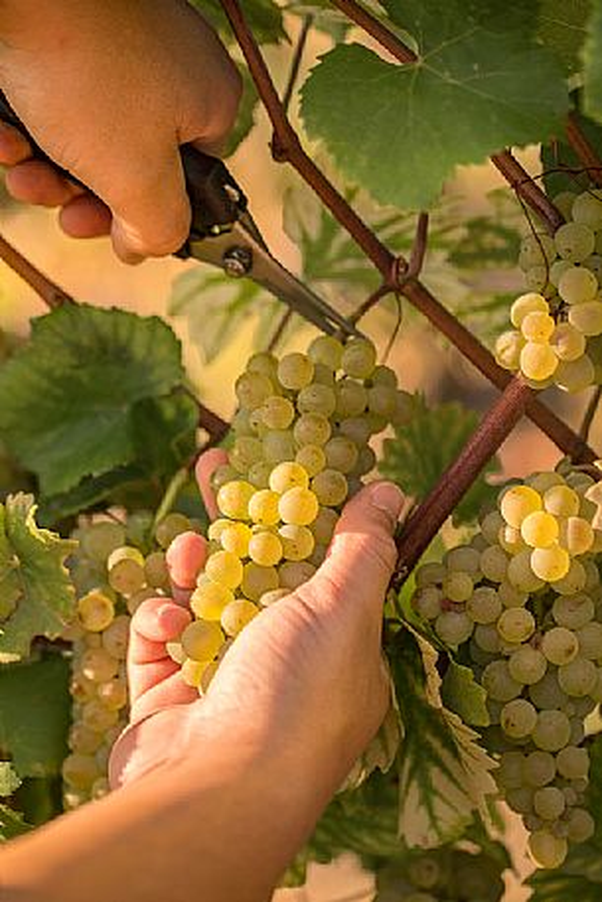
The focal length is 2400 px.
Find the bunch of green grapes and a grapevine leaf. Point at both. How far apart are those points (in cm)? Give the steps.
Bunch of green grapes: pixel (285, 486), depth: about 84.9 cm
Grapevine leaf: pixel (435, 754), depth: about 87.5 cm
Difference in the image plane: about 11.3 cm
Depth difference = 87.5 - 84.9 = 2.6 cm
Distance = sqrt(difference in the image plane^2 + depth difference^2) = sqrt(11.3^2 + 2.6^2) = 11.6 cm
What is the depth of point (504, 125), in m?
0.790
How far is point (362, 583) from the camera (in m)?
0.806
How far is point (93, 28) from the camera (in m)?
0.856
